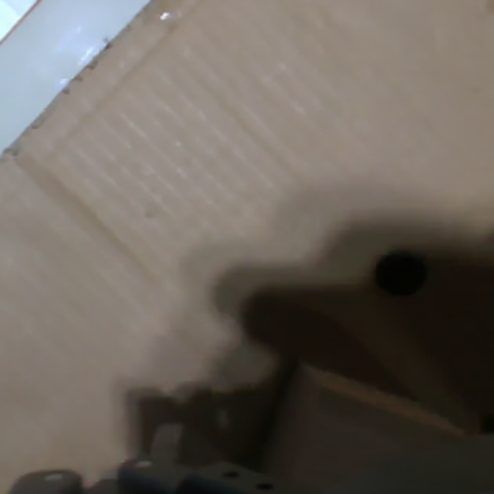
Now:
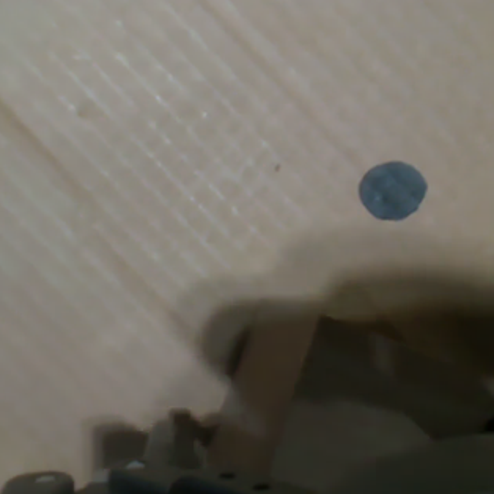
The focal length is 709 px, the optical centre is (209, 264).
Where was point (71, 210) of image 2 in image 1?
[141, 292]
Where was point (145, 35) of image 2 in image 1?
[199, 152]
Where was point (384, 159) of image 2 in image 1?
[392, 248]
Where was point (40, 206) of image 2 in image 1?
[116, 290]
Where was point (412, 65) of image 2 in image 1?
[415, 173]
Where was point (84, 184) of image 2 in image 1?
[151, 271]
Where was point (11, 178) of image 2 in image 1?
[93, 267]
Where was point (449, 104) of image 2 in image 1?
[444, 204]
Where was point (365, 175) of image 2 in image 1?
[377, 261]
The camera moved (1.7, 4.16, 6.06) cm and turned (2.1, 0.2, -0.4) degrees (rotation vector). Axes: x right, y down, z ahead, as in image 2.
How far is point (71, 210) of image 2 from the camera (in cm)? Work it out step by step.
In image 1: (141, 292)
Lens distortion: small
Without the rotation = (141, 292) rotated by (-2.1, -0.2, 0.4) degrees = (138, 318)
Shift in y = 318 - 210 = 108 px
Pixels from centre = 318 - 264 = 54 px
Depth = (focal length · move down - pixels from centre · move ahead) / shift = (709 · 4.16 - 54 · 6.06) / 108 = (2949.44 - 327.24) / 108 = 2622.2 / 108 = 24.3 cm
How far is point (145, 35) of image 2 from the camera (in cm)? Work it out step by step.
In image 1: (199, 152)
Lens distortion: small
Without the rotation = (199, 152) rotated by (-2.1, -0.2, 0.4) degrees = (197, 178)
Shift in y = 178 - 35 = 143 px
Pixels from centre = 178 - 264 = -86 px
Depth = (focal length · move down - pixels from centre · move ahead) / shift = (709 · 4.16 - (-86) · 6.06) / 143 = (2949.44 - (-521.16)) / 143 = 3470.6 / 143 = 24.3 cm
